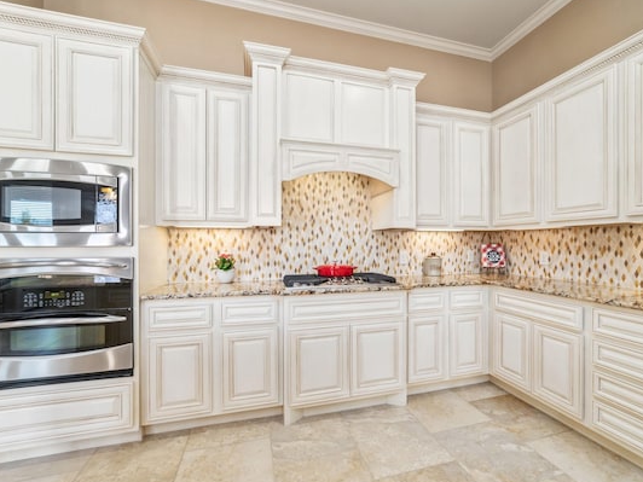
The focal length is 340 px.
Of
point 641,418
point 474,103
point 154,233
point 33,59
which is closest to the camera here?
point 641,418

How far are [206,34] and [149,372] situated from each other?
2.71 meters

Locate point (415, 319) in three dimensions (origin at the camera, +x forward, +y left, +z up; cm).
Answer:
(273, -77, -64)

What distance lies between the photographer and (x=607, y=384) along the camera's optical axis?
6.30 ft

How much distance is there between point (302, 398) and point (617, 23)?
361 centimetres

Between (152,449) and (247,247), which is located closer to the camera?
(152,449)

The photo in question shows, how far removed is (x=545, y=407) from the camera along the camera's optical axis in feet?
7.86

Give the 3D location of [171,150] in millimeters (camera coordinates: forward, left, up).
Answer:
(2577, 1091, 660)

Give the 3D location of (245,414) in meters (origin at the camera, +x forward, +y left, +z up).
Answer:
(2.48, 0.54, -1.26)

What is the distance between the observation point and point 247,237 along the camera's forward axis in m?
2.99

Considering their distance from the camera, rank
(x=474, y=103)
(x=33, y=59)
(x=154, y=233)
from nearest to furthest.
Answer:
(x=33, y=59), (x=154, y=233), (x=474, y=103)

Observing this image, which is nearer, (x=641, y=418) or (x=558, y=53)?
(x=641, y=418)

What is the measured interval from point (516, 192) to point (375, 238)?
1.31 meters

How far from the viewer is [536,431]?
7.13 ft

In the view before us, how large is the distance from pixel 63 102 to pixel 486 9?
3396 millimetres

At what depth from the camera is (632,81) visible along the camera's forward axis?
201cm

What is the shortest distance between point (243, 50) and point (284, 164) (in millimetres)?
1248

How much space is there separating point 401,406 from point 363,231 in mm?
1537

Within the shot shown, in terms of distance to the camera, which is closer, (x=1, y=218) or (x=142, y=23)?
(x=1, y=218)

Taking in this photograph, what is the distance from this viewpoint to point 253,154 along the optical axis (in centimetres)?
260

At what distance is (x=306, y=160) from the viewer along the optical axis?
8.67 ft

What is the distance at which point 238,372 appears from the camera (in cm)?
238

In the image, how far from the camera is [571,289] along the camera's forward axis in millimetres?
2344
